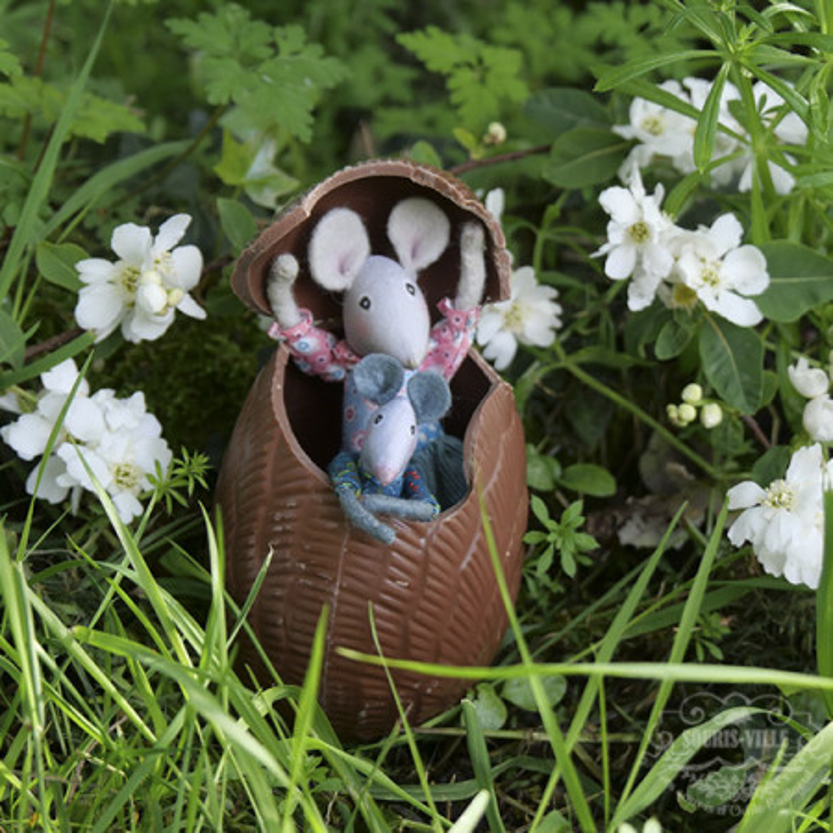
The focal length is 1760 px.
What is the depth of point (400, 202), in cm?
45.9
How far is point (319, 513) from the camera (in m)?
0.436
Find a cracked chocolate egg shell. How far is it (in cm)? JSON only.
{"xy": [306, 506], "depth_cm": 43.7}
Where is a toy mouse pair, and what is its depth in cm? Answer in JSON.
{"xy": [385, 356], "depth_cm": 44.0}
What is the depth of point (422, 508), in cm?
43.0
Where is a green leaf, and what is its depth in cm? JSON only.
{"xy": [260, 71], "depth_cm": 52.2}
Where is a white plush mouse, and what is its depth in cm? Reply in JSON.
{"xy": [382, 293], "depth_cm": 45.1}
